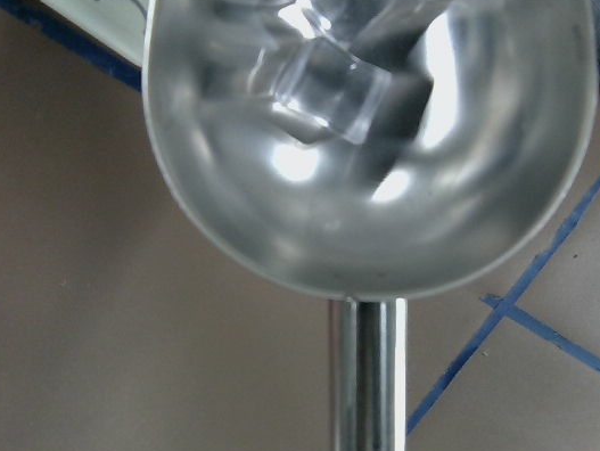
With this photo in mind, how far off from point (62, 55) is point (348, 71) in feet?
0.622

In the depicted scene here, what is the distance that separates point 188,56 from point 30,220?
20.2cm

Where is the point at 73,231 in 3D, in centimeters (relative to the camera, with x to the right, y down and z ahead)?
(-12.7, 0.4, 29.9)

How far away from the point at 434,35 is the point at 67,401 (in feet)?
1.019

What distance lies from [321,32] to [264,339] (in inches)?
9.45

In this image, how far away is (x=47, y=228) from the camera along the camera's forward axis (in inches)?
11.66

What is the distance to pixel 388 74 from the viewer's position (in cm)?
14.1

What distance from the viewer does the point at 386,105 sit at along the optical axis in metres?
0.140

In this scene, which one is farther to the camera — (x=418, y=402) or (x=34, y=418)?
(x=418, y=402)

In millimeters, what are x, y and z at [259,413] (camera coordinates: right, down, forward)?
(-28, 129, 362)

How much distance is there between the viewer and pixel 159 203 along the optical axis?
0.992 ft

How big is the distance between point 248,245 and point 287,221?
13mm

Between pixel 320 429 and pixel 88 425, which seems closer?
pixel 88 425

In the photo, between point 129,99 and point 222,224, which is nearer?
point 222,224

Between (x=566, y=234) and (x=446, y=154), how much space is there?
266mm

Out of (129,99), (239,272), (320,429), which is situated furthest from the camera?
(320,429)

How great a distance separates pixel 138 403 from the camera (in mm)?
343

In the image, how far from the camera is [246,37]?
14.2 cm

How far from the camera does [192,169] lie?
0.423 ft

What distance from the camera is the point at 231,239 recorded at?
12.2cm

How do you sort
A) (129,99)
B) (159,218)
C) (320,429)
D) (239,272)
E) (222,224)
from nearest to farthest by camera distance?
(222,224), (129,99), (159,218), (239,272), (320,429)

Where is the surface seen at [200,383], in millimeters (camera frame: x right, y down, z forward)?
(-65, 103, 346)

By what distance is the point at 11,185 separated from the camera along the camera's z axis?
0.285 meters
